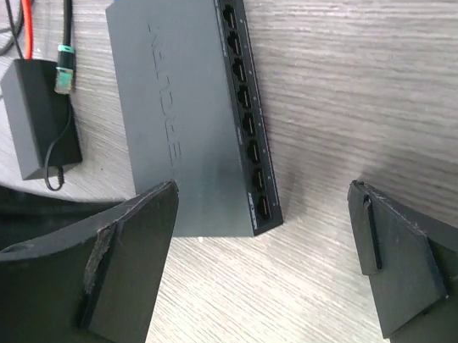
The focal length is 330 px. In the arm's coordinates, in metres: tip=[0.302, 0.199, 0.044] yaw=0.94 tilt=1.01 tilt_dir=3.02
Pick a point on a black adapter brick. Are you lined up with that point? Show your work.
Black adapter brick: at (36, 111)
Going straight down, the gripper lands at: (298, 184)
Offset right in the picture ≈ -0.260 m
Offset up in the picture ≈ 0.046 m
Picture right, in the arm's axes = (cos(yaw), sin(yaw)) = (cos(0.94), sin(0.94)) = (0.590, 0.808)
Picture up, in the arm's axes = (-sin(yaw), cos(yaw)) = (-0.808, 0.590)
Move = offset right · picture right + offset up · picture up = -0.260 · (0.590, 0.808) + 0.046 · (-0.808, 0.590) = (-0.191, -0.183) m
Goal = tip + move = (0.302, 0.199) + (-0.191, -0.183) = (0.111, 0.016) m
Distance to move = √((-0.191)² + (-0.183)²) = 0.265 m
Lined up (within 0.02 m)? 0.265 ≥ 0.02, so no
